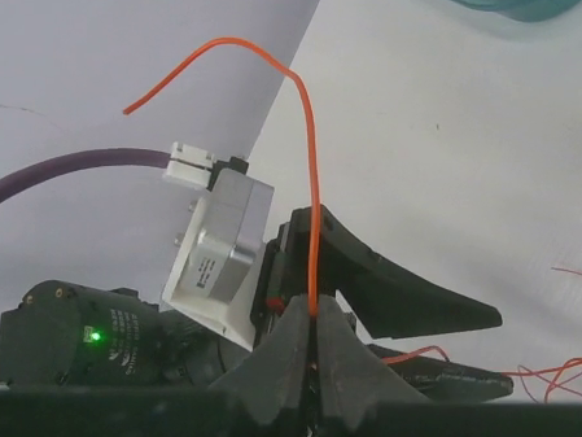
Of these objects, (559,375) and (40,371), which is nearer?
(40,371)

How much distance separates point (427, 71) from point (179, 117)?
0.365 metres

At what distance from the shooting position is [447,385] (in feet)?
0.783

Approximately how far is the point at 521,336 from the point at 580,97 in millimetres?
213

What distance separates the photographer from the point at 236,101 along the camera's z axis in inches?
31.24

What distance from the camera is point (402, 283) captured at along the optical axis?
26.8 cm

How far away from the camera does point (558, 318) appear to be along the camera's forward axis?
397mm

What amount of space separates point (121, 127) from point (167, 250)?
0.213 meters

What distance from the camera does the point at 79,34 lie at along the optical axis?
641mm

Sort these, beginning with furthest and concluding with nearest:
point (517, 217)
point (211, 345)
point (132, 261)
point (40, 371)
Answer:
point (132, 261) → point (517, 217) → point (211, 345) → point (40, 371)

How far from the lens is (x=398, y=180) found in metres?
0.551

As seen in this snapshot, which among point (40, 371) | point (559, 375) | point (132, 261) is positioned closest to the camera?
point (40, 371)

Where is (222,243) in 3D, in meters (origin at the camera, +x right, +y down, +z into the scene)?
(-0.027, 0.010, 0.200)

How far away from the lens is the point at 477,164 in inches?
19.16

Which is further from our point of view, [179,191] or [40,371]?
[179,191]

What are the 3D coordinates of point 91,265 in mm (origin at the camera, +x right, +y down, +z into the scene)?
(-295, 70, 760)

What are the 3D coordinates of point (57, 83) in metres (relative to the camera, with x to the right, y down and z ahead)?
(-0.287, -0.165, 0.646)

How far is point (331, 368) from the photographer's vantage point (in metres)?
0.088

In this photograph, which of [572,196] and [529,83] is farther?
[529,83]

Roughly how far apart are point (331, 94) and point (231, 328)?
0.494 meters

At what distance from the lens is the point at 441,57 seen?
553mm

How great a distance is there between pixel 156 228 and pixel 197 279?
0.605 metres

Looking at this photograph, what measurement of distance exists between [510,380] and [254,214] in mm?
155
